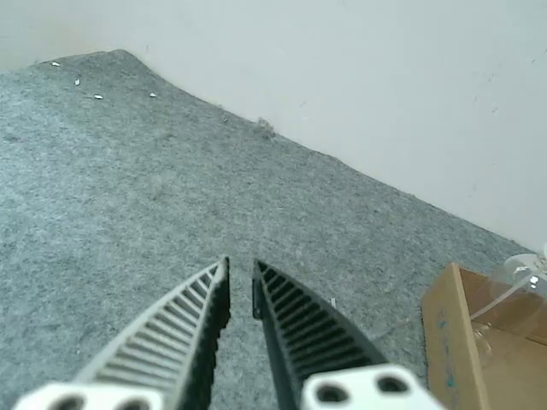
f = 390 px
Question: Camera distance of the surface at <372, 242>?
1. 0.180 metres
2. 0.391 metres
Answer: 2. 0.391 metres

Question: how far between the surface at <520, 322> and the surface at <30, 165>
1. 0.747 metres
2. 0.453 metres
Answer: 2. 0.453 metres

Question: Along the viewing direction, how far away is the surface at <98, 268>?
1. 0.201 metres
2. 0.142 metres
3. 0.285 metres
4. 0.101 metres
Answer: 3. 0.285 metres

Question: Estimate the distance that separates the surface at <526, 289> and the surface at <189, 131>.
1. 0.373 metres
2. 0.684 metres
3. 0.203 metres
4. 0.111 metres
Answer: 1. 0.373 metres

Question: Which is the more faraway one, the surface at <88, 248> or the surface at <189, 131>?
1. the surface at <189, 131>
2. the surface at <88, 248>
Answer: 1. the surface at <189, 131>

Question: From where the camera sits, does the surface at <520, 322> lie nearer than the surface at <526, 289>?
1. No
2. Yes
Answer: 1. No

